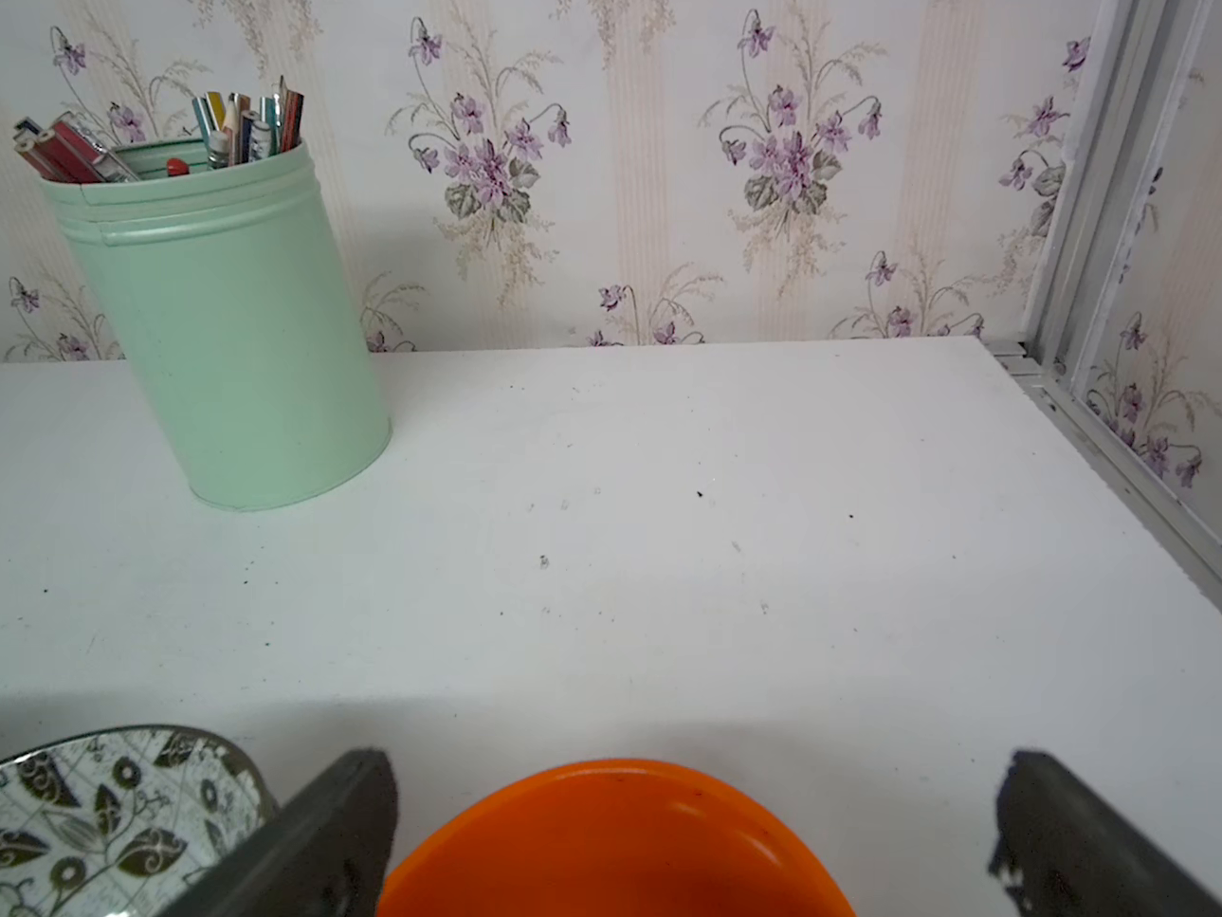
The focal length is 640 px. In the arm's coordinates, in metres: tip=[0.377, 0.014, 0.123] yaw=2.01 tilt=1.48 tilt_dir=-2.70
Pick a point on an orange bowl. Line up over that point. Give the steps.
Orange bowl: at (623, 877)
Going straight down, the gripper lands: below the picture
Error right in the picture ≈ -0.017 m
Error up in the picture ≈ 0.025 m
Picture right, in the arm's axes = (cos(yaw), sin(yaw)) = (cos(2.01), sin(2.01)) = (-0.425, 0.905)
Picture up, in the arm's axes = (-sin(yaw), cos(yaw)) = (-0.905, -0.425)
Move = error right × picture right + error up × picture up = -0.017 × (-0.425, 0.905) + 0.025 × (-0.905, -0.425) = (-0.015, -0.026) m
Goal = tip + move = (0.377, 0.014) + (-0.015, -0.026) = (0.362, -0.012) m
Length of the move = √((-0.015)² + (-0.026)²) = 0.030 m
Lined up before moving (within 0.02 m)? 0.030 ≥ 0.02, so no
